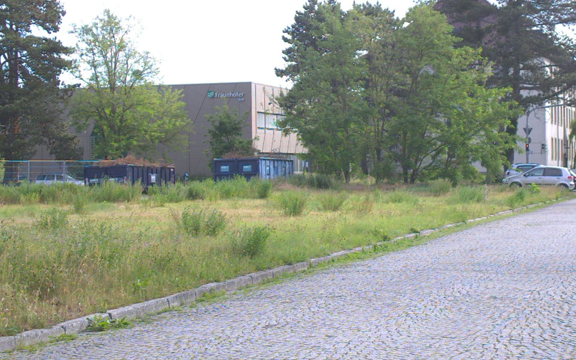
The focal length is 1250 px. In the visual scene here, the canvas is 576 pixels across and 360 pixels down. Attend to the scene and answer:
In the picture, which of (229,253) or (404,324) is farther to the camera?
(229,253)

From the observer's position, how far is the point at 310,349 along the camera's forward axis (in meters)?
10.7

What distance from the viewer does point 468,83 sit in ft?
221

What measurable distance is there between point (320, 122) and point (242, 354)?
190ft

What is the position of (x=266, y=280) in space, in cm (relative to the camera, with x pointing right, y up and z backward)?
(-30, -142, -1791)

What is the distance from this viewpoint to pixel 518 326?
1223cm

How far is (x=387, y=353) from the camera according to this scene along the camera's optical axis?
10474 mm

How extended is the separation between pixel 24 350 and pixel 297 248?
31.7 feet

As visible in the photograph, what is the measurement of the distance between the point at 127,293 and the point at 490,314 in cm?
421

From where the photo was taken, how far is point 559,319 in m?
12.9

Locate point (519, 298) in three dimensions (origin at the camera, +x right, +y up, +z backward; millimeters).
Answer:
(2688, -1369, -14556)

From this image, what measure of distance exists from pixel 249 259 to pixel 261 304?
3.65 m

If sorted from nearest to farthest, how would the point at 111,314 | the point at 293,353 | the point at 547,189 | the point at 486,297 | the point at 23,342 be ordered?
the point at 293,353 → the point at 23,342 → the point at 111,314 → the point at 486,297 → the point at 547,189

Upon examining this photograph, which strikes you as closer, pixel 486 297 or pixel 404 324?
pixel 404 324

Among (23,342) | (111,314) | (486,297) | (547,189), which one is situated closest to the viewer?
(23,342)

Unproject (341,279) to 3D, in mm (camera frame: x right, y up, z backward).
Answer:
(755, -1403, -17853)

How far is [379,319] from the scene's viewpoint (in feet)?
42.3

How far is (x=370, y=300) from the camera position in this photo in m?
14.5

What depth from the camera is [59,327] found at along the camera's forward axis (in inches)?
488

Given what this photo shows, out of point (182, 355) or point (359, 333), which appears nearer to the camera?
point (182, 355)

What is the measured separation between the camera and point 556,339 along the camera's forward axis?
11440 millimetres

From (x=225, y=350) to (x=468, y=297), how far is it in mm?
4648

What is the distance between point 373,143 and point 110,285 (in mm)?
51166
